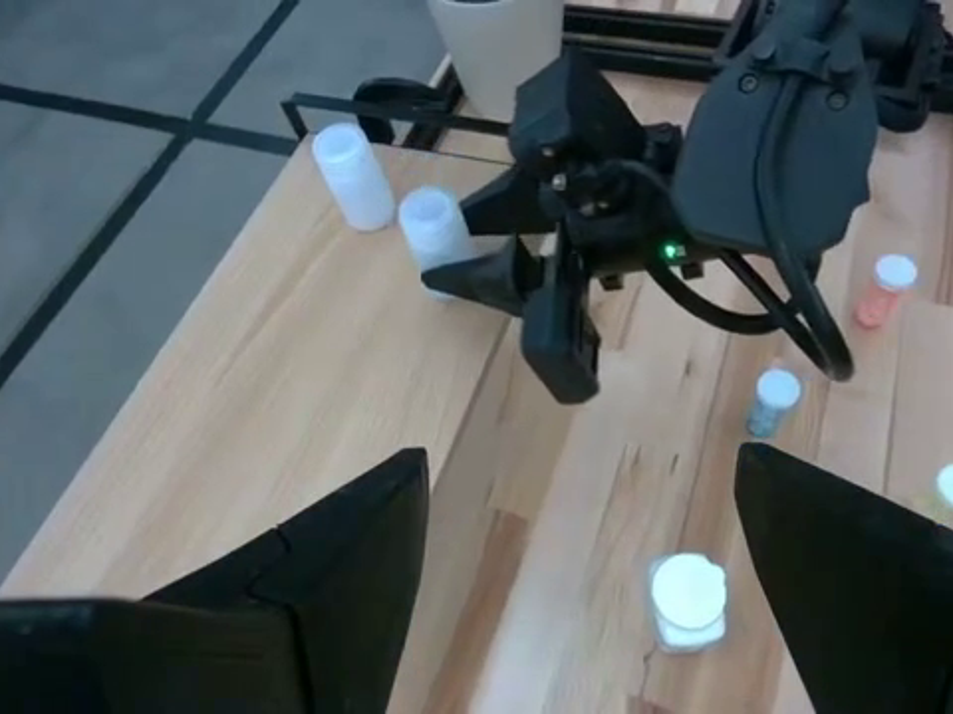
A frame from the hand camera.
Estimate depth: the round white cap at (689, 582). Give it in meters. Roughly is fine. 0.35 m.
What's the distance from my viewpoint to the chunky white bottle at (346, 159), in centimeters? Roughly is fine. That's 37 cm.
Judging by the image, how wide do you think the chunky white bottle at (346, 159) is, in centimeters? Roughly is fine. Around 3 cm, I'd say.
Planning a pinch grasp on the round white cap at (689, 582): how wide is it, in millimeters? About 39 mm.
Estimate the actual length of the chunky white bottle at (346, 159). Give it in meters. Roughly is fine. It's 0.07 m long.
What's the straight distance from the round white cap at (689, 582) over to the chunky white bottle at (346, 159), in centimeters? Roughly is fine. 30 cm or so.
